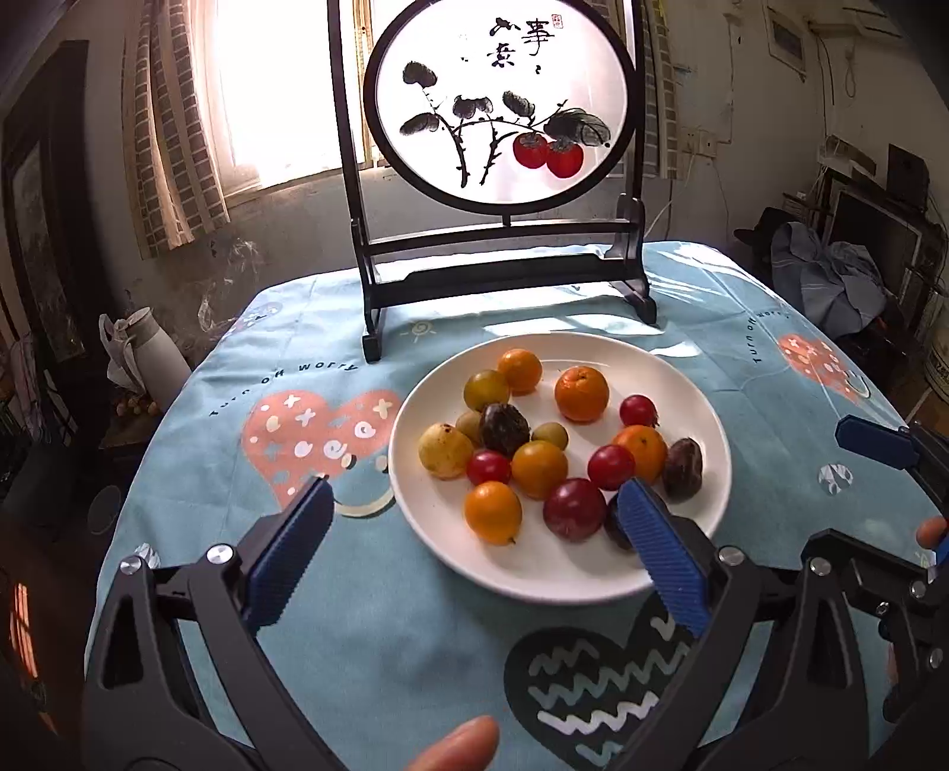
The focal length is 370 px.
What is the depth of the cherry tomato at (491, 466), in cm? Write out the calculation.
Real span ≈ 2.9 cm
Endpoints: (466, 468), (510, 465)
Apparent span = √((510 - 466)² + (468 - 465)²) = 44 px
Depth = focal length · real span / apparent span = 370 · 2.9 / 44 = 24.4 cm
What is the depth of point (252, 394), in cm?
33.6
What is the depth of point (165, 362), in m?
0.645
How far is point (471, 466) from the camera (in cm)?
23.9
